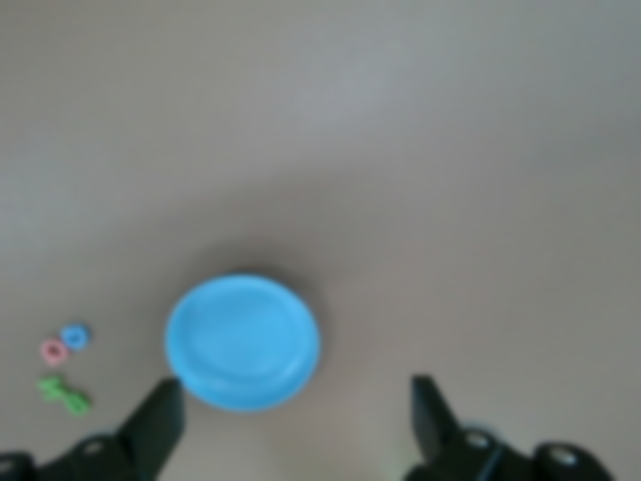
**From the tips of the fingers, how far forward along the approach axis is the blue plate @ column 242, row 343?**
roughly 35.5 cm

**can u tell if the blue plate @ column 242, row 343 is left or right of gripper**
left

